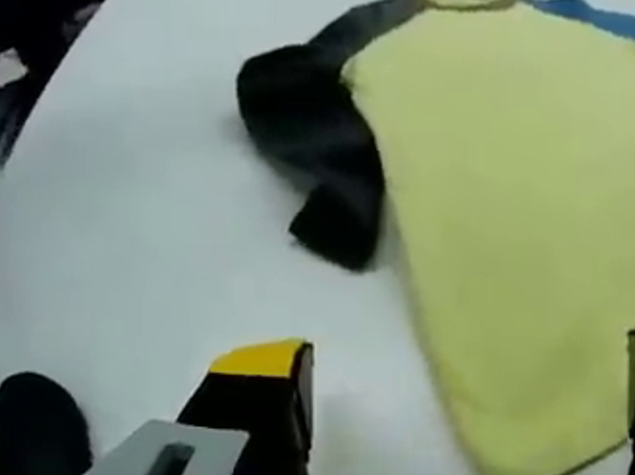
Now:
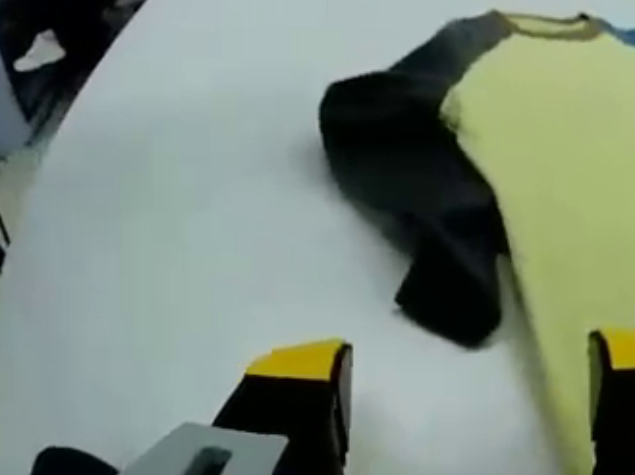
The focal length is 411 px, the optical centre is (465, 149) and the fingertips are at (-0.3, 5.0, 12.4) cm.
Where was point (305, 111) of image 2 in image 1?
[230, 88]
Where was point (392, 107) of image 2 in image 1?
[298, 75]
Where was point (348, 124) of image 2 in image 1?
[261, 93]
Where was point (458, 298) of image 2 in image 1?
[343, 228]
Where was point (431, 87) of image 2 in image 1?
[333, 57]
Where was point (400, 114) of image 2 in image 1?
[305, 81]
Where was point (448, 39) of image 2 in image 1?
[358, 15]
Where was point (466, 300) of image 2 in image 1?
[352, 235]
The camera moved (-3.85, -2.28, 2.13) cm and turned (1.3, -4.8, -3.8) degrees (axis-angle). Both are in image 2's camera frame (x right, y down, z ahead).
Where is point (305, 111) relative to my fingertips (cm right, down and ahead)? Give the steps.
Match in image 1: (230, 88)
Lens distortion: too large to triangulate
Depth ~ 26.1 cm
Right of the camera ~ -10.8 cm
Down from the camera ~ -2.6 cm
From the fingertips = (right, down, depth) - fingertips = (-10.8, -2.6, 26.1) - (-0.3, 5.0, 12.4) = (-10.5, -7.6, 13.7) cm
If I closed now, would that point be between the fingertips? no
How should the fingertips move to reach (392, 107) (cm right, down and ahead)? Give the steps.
Match in image 1: (298, 75)
Lens distortion: too large to triangulate
Depth ~ 22.1 cm
Right of the camera = (x - centre x) * depth / focal length = (392 - 465) * 22.1 / 411 = -3.9 cm
Down from the camera = (y - centre y) * depth / focal length = (107 - 149) * 22.1 / 411 = -2.3 cm
From the fingertips = (right, down, depth) - fingertips = (-3.9, -2.3, 22.1) - (-0.3, 5.0, 12.4) = (-3.6, -7.3, 9.7) cm
If I closed now, would that point be between the fingertips? no
